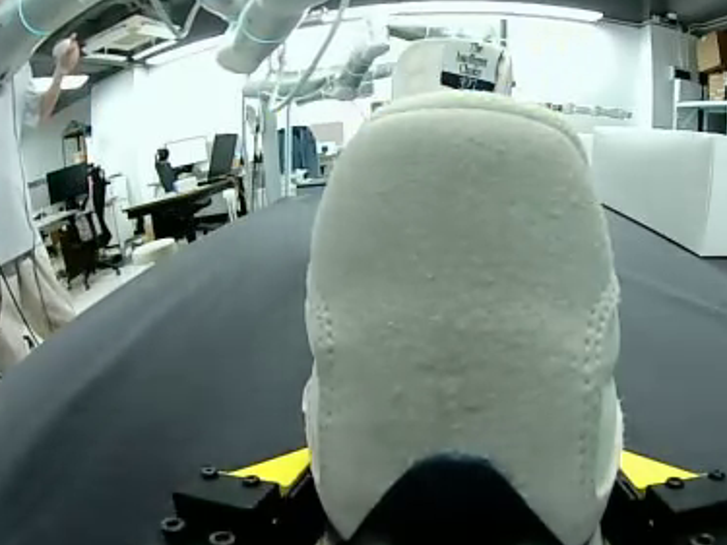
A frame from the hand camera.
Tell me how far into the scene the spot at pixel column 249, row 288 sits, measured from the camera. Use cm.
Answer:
36.9 cm
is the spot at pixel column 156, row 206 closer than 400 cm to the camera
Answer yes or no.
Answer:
yes
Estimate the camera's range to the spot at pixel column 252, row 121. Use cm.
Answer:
199.5 cm
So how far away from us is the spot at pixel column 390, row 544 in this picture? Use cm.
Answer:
6.2 cm
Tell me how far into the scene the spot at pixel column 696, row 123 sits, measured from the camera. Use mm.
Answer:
3346 mm
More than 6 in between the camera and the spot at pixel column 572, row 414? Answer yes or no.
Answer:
no
